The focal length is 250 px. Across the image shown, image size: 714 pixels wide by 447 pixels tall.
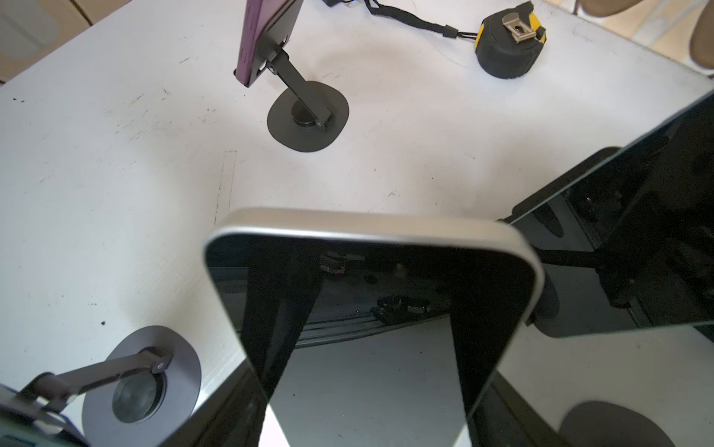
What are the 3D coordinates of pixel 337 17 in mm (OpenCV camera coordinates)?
(-36, -233, 313)

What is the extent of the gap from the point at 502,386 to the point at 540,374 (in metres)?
0.159

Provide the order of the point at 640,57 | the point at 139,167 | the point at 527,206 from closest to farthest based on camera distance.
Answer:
the point at 527,206
the point at 139,167
the point at 640,57

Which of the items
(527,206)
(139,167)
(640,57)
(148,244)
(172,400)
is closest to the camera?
(527,206)

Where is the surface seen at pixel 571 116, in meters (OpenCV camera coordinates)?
(0.209, -0.095, 0.256)

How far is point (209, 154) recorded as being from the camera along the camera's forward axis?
0.841ft

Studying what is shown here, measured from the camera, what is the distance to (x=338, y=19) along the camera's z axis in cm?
31.2

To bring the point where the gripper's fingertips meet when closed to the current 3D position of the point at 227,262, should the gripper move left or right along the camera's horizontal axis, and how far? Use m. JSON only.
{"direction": "left", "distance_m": 0.028}

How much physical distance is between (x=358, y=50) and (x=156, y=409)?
36.5 centimetres

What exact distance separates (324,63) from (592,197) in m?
0.279

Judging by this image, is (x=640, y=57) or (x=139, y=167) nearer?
(x=139, y=167)

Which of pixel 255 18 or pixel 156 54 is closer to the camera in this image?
pixel 255 18

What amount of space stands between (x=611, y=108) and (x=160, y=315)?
1.518ft

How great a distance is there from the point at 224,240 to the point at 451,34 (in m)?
0.336

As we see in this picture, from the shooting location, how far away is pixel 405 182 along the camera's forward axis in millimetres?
238

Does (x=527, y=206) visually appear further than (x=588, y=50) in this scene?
No

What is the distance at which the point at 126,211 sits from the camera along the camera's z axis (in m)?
0.239

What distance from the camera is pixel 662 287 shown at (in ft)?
0.363

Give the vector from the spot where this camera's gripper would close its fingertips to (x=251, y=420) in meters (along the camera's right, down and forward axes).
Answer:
(-0.036, 0.011, -0.014)

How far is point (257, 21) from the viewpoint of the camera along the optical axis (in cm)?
14.0

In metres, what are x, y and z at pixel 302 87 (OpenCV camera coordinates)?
(-0.059, -0.111, 0.231)

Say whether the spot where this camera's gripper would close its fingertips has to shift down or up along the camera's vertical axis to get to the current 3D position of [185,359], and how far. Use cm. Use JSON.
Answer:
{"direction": "down", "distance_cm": 5.5}

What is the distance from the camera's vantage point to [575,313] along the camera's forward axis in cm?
14.7

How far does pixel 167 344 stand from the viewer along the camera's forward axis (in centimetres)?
20.0

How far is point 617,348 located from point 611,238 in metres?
0.127

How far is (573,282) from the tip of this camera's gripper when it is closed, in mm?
131

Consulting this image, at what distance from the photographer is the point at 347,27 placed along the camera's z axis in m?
0.308
